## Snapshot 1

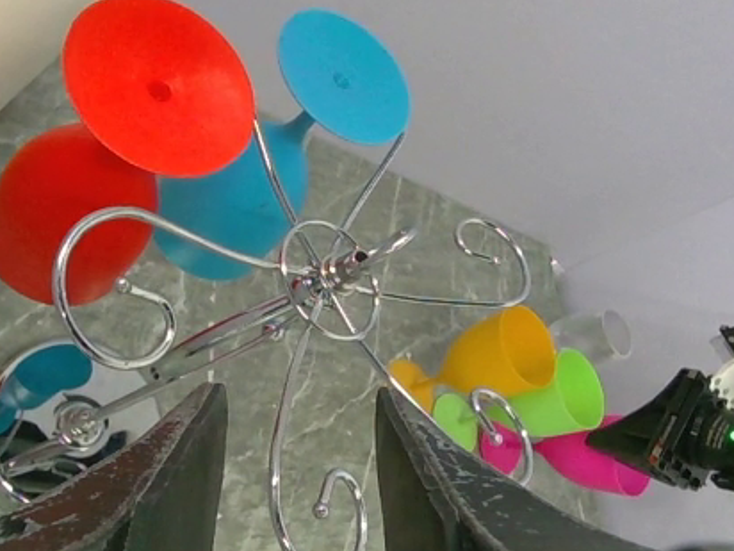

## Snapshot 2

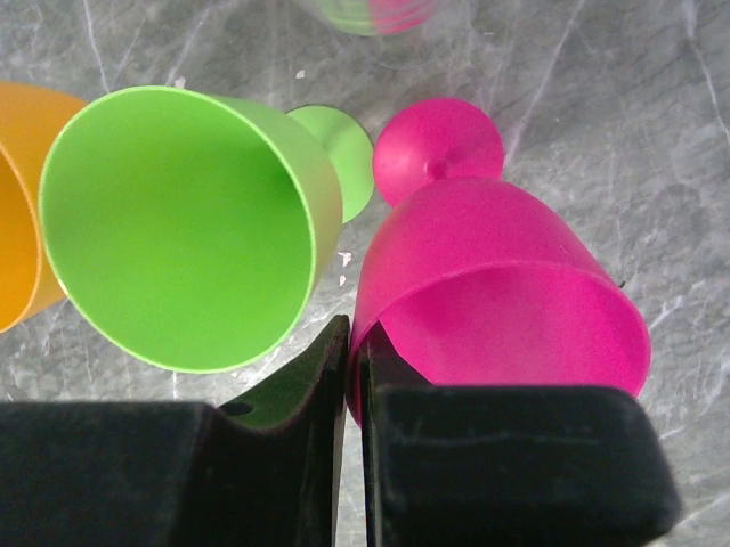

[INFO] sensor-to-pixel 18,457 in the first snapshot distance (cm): 46
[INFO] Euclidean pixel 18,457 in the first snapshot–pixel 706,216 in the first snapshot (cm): 91
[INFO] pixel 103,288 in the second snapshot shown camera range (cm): 14
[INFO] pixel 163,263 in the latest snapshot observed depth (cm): 17
